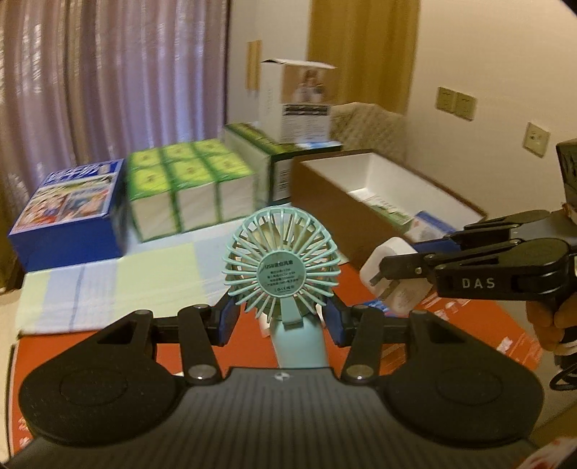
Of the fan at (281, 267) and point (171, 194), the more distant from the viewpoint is point (171, 194).
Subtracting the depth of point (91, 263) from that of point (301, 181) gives 5.4 inches.
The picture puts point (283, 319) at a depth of 5.1 inches.
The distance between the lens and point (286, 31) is 28.3 inches.
